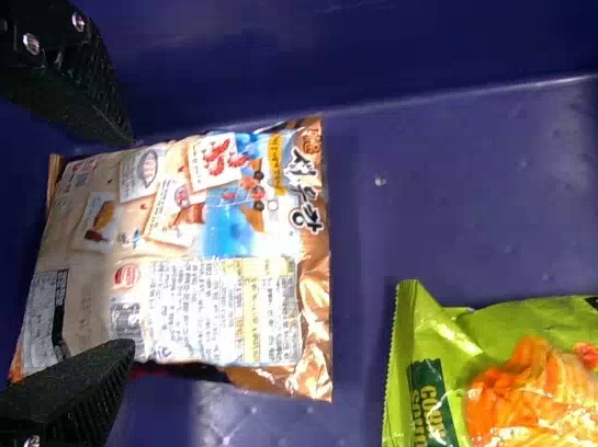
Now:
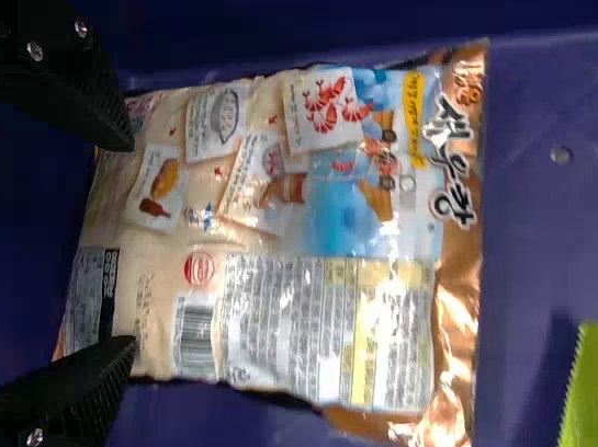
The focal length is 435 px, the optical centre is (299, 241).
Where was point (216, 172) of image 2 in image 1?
[142, 207]
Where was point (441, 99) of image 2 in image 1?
[294, 150]
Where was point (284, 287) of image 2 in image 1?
[192, 282]
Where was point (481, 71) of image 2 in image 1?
[319, 132]
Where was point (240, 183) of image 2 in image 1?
[159, 213]
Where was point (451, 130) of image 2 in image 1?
[302, 170]
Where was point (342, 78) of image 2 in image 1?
[228, 139]
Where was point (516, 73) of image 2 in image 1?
[345, 130]
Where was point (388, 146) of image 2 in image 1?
[259, 181]
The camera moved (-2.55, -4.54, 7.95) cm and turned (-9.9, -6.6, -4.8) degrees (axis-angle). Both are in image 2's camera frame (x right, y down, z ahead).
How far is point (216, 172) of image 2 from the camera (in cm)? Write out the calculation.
Match in image 1: (142, 207)
Lens distortion: small
Without the rotation = (142, 207) rotated by (9.9, 6.6, 4.8) degrees = (199, 121)
Parallax in y = 121 - 172 = -51 px
Pixels from centre = 121 - 241 = -120 px
Depth = (focal length * move down - pixels from centre * move ahead) / parallax = (435 * (-4.54) - (-120) * 7.95) / (-51) = (-1974.9 - (-954)) / (-51) = -1020.9 / (-51) = 20.0 cm
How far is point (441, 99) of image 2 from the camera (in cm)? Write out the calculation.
Match in image 1: (294, 150)
Lens distortion: small
Without the rotation = (294, 150) rotated by (9.9, 6.6, 4.8) degrees = (357, 69)
Parallax in x = 357 - 441 = -84 px
Pixels from centre = 357 - 299 = 58 px
Depth = (focal length * move right - pixels from centre * move ahead) / parallax = (435 * (-2.55) - 58 * 7.95) / (-84) = (-1109.25 - 461.1) / (-84) = -1570.35 / (-84) = 18.7 cm
